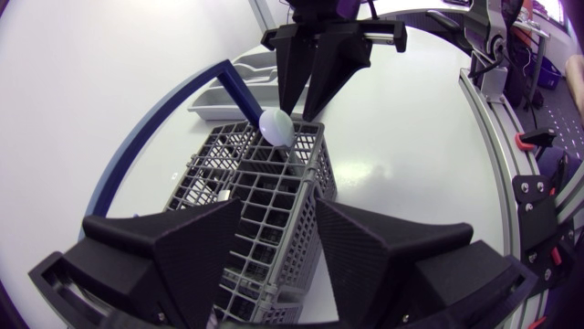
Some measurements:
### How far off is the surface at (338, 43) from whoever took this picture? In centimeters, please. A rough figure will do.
about 14 cm

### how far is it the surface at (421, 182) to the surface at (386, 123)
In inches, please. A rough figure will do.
about 5 in

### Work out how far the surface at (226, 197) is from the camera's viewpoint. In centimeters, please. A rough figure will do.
about 17 cm

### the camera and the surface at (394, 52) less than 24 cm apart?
no

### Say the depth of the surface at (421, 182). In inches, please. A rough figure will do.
about 9 in

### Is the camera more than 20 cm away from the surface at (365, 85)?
yes

